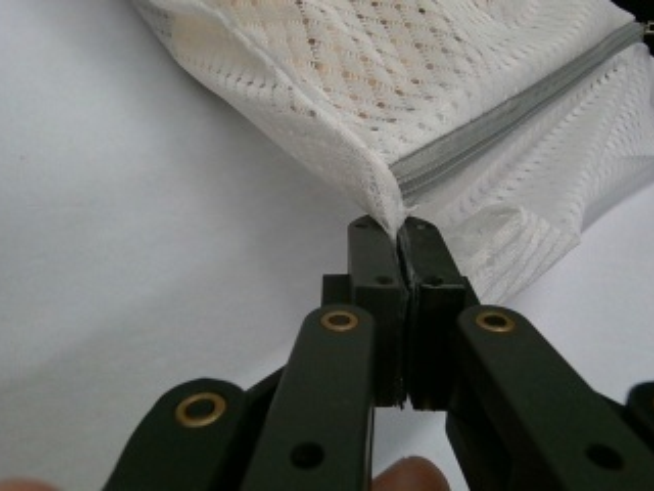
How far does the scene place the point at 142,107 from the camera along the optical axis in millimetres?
168

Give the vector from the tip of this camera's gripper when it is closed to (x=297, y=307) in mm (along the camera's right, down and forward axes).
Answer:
(-24, 13, 31)

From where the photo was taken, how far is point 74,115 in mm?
157

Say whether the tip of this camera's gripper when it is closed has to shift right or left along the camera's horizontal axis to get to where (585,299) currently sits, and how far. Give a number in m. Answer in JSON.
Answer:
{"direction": "right", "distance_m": 0.097}

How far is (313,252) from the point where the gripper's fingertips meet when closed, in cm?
4.8

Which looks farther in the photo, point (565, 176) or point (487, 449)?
point (565, 176)

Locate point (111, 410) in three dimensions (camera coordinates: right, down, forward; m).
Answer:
(-0.055, 0.042, 0.114)

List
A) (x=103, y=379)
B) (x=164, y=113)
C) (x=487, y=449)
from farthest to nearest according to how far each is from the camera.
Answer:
(x=164, y=113)
(x=103, y=379)
(x=487, y=449)

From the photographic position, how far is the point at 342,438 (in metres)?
0.050

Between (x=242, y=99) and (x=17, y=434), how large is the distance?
3.98 inches

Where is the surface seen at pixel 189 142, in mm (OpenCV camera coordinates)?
(-51, -38, 166)

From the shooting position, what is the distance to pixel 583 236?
20.7 centimetres

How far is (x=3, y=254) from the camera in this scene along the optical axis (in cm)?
12.6

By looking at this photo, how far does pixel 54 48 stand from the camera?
17.0cm

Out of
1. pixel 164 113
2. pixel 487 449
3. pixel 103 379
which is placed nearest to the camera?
pixel 487 449

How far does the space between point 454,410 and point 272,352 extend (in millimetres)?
70

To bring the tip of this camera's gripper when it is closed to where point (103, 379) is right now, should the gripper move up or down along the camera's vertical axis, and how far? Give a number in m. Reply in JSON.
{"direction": "down", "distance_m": 0.027}

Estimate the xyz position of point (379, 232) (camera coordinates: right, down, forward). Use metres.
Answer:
(0.012, -0.003, 0.104)

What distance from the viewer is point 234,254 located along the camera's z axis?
14.8 cm

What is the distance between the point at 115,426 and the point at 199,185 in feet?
0.265

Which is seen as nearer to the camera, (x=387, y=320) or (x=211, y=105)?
(x=387, y=320)

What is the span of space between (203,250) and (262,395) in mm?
86

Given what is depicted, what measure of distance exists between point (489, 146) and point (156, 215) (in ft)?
0.394

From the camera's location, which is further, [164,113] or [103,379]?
[164,113]

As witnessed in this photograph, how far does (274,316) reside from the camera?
14.1 centimetres

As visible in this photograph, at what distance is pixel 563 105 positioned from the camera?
19.4 centimetres

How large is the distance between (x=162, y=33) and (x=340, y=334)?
151mm
